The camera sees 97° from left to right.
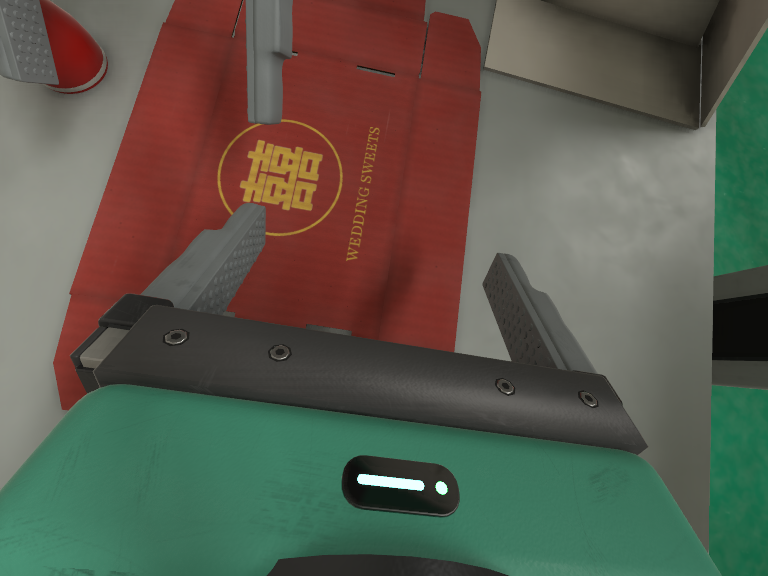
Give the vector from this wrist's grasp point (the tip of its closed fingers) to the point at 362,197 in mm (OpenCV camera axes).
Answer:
(-14, -45, 78)

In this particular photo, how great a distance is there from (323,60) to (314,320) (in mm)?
200

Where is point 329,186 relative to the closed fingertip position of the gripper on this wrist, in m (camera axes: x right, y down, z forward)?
(-0.038, -0.053, 0.077)

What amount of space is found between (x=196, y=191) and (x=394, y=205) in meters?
0.136

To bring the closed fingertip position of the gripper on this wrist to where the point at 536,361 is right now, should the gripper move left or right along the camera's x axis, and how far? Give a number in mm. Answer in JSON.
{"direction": "right", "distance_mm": 54}

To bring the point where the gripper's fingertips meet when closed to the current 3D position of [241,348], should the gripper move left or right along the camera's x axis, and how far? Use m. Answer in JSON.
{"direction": "left", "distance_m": 0.028}

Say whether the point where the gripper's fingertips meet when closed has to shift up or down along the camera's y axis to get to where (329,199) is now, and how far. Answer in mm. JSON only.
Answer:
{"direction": "up", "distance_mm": 43}

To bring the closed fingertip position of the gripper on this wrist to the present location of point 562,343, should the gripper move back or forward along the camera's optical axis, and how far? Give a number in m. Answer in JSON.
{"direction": "back", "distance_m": 0.049}

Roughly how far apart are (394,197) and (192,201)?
0.138 metres

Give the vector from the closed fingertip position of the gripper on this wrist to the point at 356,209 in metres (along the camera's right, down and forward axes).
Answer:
(-0.018, -0.036, 0.076)

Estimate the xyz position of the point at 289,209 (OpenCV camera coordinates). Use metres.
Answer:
(-0.065, -0.054, 0.234)

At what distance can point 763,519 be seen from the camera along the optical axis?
104.3 cm

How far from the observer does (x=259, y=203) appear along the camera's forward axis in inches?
9.17

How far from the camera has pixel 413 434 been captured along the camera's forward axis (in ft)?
0.203

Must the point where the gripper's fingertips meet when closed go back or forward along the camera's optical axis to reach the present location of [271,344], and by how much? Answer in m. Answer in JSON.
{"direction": "back", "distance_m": 0.091}

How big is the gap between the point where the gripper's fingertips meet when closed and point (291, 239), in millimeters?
92

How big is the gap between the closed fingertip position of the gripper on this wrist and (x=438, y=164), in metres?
0.123

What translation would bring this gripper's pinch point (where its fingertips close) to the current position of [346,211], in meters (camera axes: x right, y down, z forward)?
(-0.025, -0.034, 0.075)

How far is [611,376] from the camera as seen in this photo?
239 millimetres

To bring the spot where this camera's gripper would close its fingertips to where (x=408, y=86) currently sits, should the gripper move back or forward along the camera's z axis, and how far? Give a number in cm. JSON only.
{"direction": "forward", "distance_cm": 10.0}
